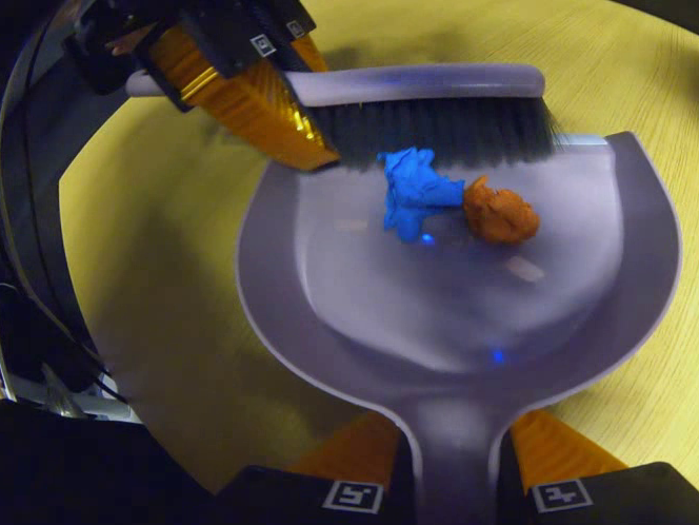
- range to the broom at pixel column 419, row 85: 5 in
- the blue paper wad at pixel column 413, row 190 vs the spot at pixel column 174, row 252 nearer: The blue paper wad at pixel column 413, row 190
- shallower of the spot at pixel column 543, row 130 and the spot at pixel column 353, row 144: The spot at pixel column 543, row 130
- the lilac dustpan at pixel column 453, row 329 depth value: 6 in
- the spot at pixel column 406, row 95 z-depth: 5 in
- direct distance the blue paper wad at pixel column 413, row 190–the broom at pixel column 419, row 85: 2 in
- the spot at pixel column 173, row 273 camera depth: 9 in
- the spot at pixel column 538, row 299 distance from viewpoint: 5 in
